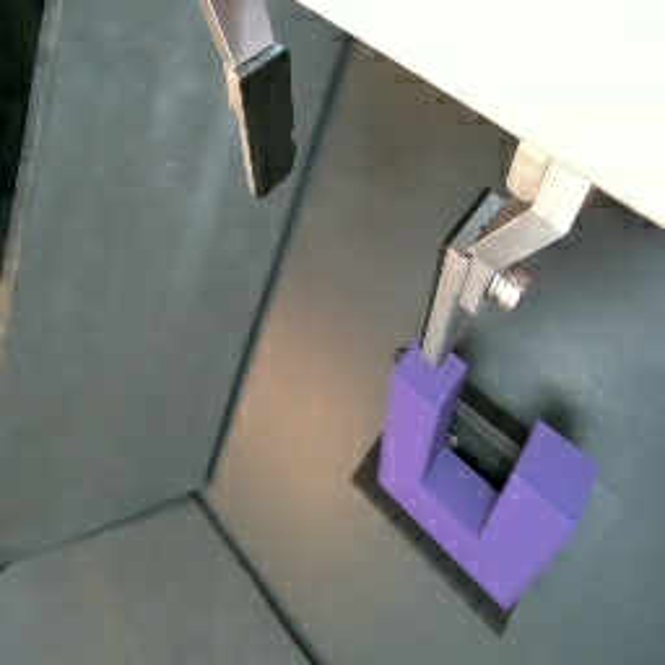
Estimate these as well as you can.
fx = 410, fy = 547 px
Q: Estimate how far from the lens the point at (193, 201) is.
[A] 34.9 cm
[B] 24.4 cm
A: A
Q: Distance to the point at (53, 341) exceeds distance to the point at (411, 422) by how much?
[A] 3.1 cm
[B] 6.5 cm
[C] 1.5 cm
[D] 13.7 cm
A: D
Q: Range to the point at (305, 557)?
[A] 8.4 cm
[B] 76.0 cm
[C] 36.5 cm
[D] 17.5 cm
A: C
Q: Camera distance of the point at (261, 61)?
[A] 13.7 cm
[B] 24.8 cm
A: A
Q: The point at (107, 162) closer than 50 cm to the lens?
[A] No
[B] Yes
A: B
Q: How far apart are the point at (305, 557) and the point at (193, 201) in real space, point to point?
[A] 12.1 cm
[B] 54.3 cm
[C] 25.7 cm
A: C
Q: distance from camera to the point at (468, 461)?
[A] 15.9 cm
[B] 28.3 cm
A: B
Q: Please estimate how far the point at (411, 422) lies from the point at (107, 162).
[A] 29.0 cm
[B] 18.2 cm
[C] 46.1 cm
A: A
